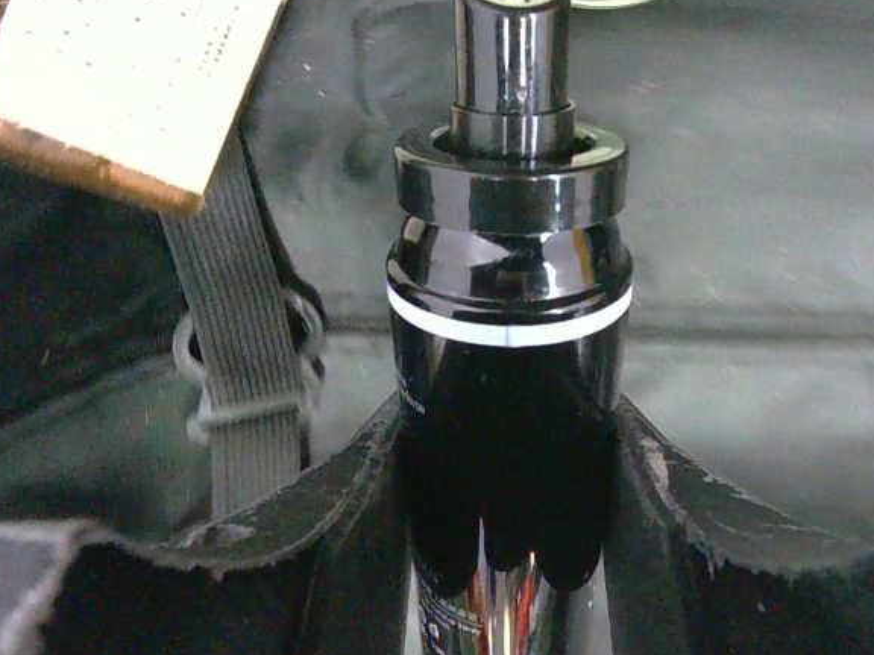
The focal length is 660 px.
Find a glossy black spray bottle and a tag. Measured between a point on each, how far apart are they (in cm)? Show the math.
Glossy black spray bottle: at (510, 266), depth: about 8.8 cm
Tag: at (85, 55), depth: about 11.3 cm
Gap in the image plane: about 8.4 cm
Depth gap = 11.3 - 8.8 = 2.5 cm
Straight-line distance = sqrt(gap in the image plane^2 + depth gap^2) = sqrt(8.4^2 + 2.5^2) = 8.8 cm
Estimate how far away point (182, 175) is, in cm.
13.8
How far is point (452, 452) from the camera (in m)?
0.102
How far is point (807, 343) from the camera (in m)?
0.185
